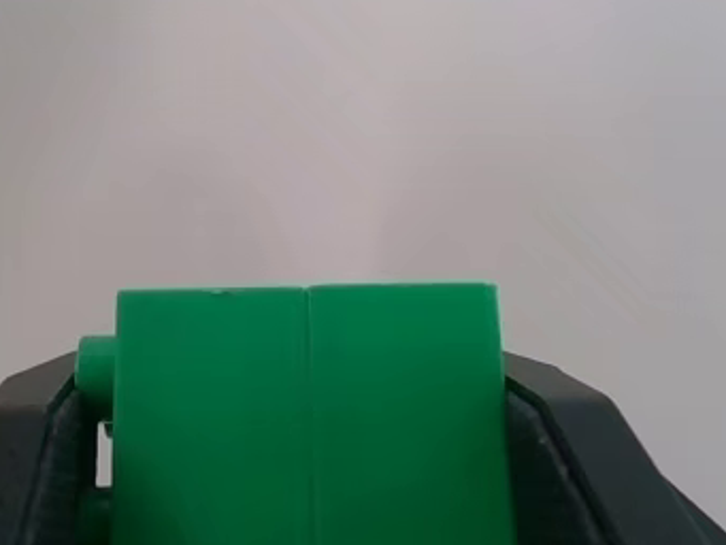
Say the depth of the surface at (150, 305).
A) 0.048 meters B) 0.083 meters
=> B
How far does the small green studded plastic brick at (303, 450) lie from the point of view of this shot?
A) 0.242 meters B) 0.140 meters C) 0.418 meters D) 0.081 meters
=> D
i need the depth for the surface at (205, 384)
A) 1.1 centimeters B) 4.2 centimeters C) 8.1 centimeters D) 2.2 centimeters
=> C
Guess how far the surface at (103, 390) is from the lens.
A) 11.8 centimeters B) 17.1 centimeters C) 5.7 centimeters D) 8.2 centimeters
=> D
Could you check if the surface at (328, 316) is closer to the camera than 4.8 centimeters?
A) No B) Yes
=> A
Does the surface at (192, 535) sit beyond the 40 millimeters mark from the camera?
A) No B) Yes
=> B
